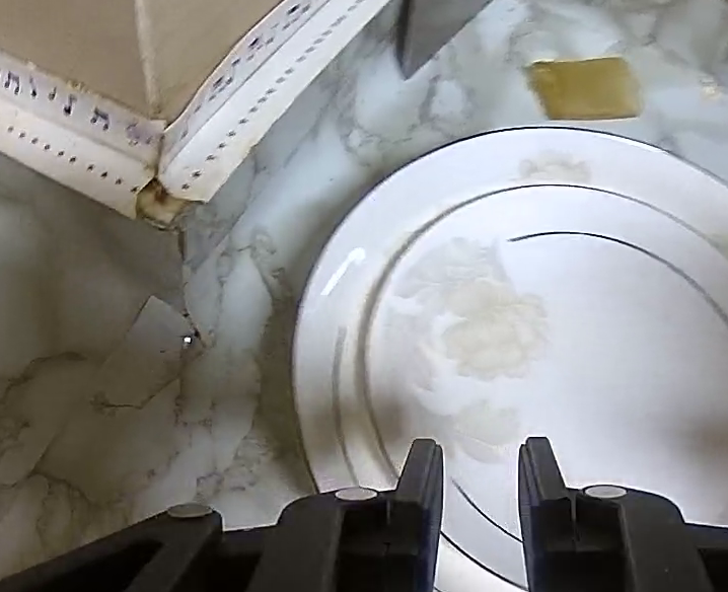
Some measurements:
Q: Pixel x=150, y=354 — depth (centimetres)? Answer in a sentence.
A: Relative to the camera, pixel x=150, y=354 sits at a depth of 25.9 cm.
Q: what is distance of pixel x=155, y=306 to the camera
[centimetres] Tell me briefly.
A: In camera coordinates, pixel x=155, y=306 has a depth of 26.7 cm.
Q: quick check: pixel x=471, y=547 or pixel x=304, y=134 closer to cam? Answer in a sentence.
A: In this photo, of pixel x=471, y=547 and pixel x=304, y=134, the one closer to the camera is pixel x=471, y=547.
